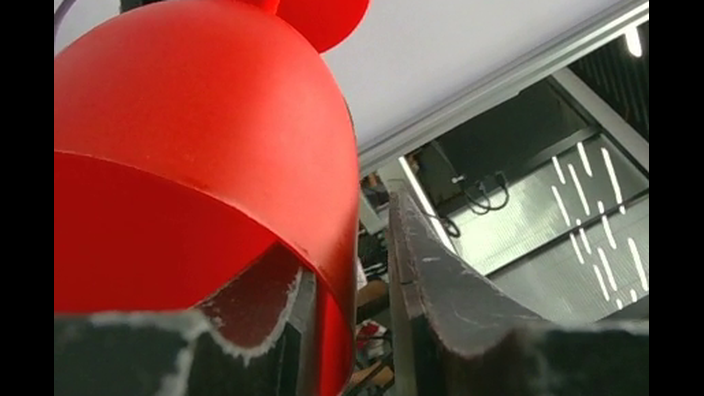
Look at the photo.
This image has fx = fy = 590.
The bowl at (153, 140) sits 6 cm from the gripper's fingertips.
